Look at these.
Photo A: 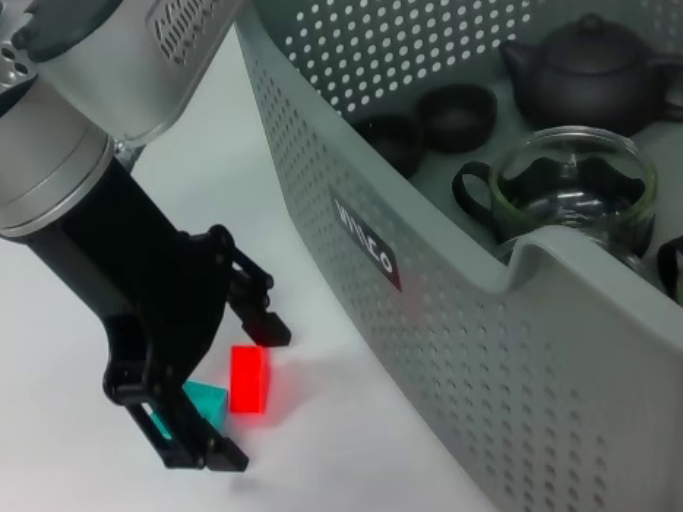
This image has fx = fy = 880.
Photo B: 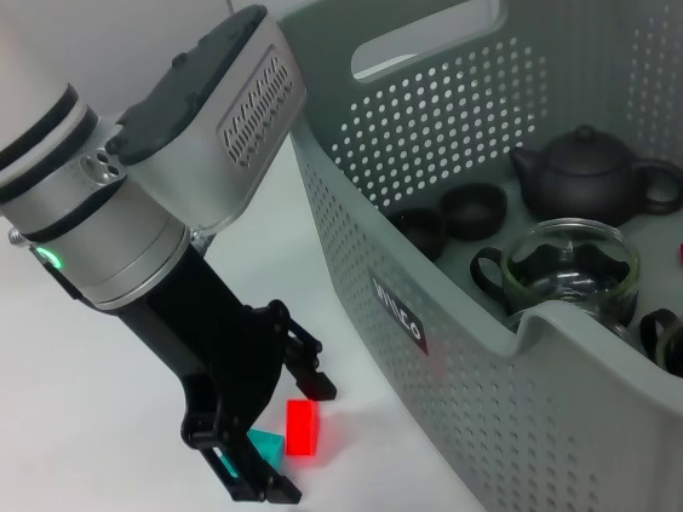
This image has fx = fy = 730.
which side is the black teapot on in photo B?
right
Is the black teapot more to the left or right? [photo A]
right
